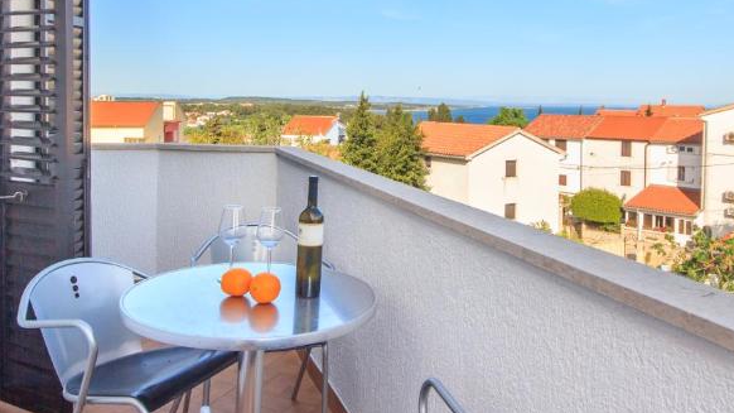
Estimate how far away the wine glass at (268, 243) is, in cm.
218.0
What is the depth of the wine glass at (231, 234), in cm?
225.4
